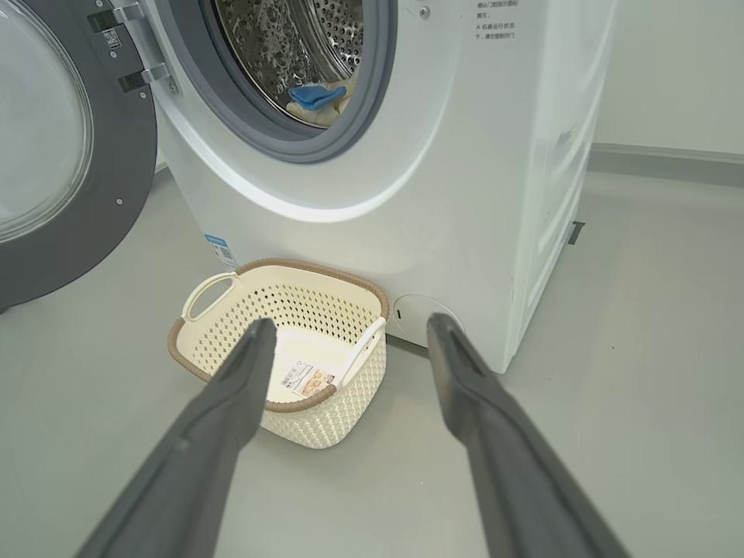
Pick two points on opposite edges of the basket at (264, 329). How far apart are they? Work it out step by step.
True span ≈ 29.8 cm
Edge pixels: (192, 293), (378, 386)
Span in pixels = √((378 - 192)² + (386 - 293)²) = 208 px
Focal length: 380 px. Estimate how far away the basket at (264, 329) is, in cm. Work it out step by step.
Depth = focal length · true span / span in pixels = 380 · 29.8 / 208 = 54.4 cm
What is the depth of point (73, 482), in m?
0.515
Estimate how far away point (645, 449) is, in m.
0.421
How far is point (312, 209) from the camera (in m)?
0.521
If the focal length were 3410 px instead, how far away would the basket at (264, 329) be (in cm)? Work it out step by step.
Depth = focal length · true span / span in pixels = 3410 · 29.8 / 208 = 488.5 cm
